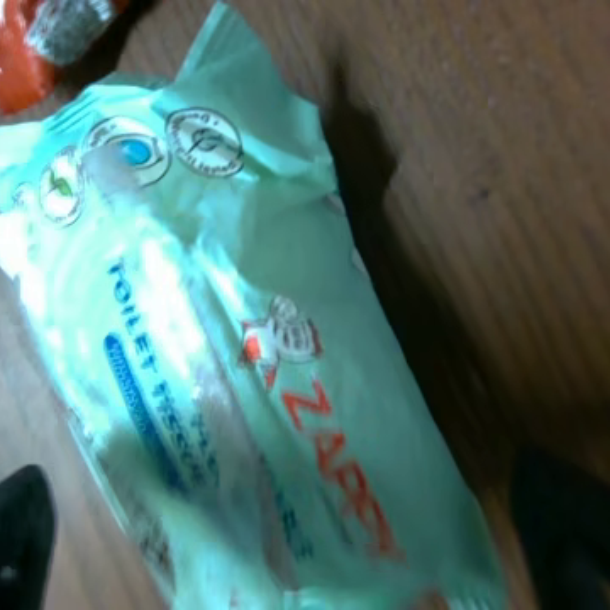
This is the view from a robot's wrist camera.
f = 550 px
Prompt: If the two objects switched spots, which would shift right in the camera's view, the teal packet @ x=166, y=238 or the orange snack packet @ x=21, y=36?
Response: The orange snack packet

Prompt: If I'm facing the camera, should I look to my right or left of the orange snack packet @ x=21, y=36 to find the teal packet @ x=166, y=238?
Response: Left

